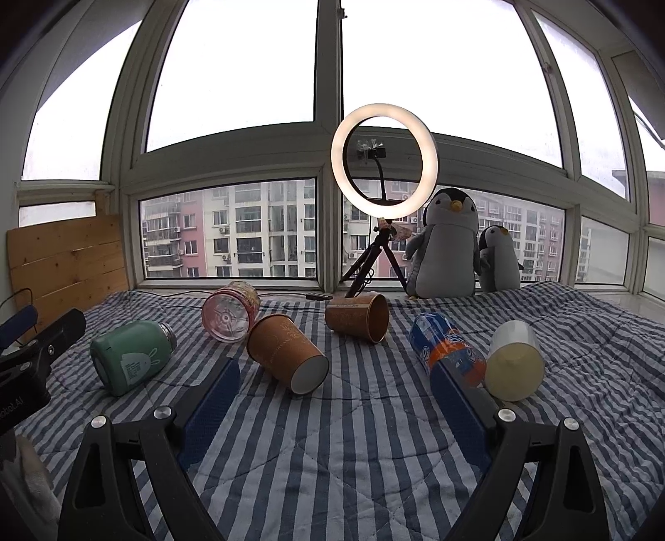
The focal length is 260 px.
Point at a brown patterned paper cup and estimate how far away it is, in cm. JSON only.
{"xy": [275, 342], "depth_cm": 27.2}
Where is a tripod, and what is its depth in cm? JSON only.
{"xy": [365, 258], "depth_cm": 62.8}
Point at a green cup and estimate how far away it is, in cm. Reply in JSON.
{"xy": [130, 353], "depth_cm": 22.4}
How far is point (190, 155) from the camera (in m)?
0.584
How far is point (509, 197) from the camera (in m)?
0.642
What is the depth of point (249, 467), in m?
0.164
